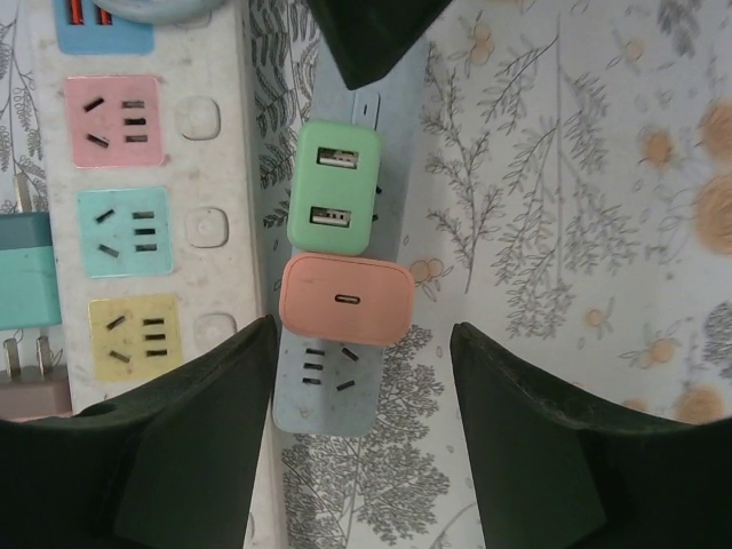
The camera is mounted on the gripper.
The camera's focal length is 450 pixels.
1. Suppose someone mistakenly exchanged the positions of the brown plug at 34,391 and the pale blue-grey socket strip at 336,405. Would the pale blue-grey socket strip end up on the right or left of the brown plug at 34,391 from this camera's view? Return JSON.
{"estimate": "left"}
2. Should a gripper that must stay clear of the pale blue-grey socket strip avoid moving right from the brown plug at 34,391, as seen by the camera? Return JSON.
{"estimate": "yes"}
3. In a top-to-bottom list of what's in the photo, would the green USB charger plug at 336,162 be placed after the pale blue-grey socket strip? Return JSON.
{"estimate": "no"}
